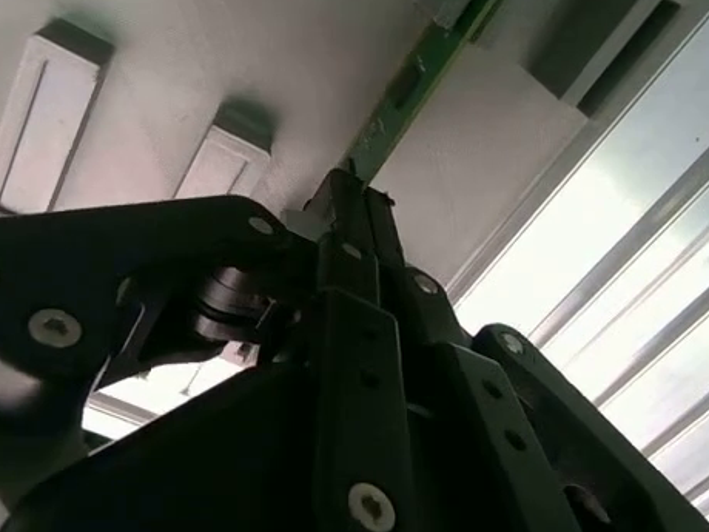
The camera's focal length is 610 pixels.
The point at (355, 355) lies at roughly 90 millimeters from the camera.
The direct distance between the ram near (443, 48) and the point at (292, 50) works out to 39 millimeters.
The estimated distance from the point at (241, 417) to the point at (350, 233) is 64 millimeters.
Of the point at (292, 50) and the point at (241, 417), the shallower in depth is the point at (241, 417).
The camera sees the ram near (443, 48) at a depth of 144 millimeters.
From the viewpoint of this photo, the point at (530, 73) is 162 millimeters away.
